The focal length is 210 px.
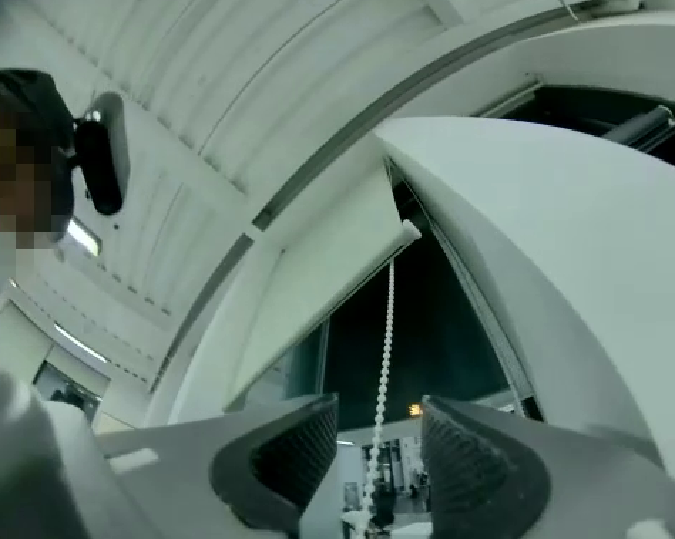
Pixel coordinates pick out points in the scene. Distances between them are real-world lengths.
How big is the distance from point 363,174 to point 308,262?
507mm

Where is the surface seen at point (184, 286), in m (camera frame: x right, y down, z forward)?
(-1.420, 0.126, 1.845)

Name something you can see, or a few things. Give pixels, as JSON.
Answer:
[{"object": "white blind", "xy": [341, 258]}, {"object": "chain", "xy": [386, 350]}]

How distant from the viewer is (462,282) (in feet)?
2.395

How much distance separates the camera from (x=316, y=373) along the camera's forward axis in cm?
93.1

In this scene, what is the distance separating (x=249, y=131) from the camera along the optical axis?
44.09 inches

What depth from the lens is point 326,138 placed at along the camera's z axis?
966mm

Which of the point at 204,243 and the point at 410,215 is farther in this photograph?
the point at 204,243

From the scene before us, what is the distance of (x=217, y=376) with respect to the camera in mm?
617

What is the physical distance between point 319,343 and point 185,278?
1.488 metres

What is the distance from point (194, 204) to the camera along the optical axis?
1.385 meters

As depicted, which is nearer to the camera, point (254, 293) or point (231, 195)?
point (254, 293)

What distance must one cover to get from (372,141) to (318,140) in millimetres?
266

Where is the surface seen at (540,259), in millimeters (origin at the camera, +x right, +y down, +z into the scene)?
(84, -7, 65)

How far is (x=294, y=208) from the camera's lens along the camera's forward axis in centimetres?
109.0

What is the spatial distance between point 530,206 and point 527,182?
0.025 meters

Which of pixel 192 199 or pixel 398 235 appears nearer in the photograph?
pixel 398 235

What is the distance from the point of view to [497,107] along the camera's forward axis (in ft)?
2.138
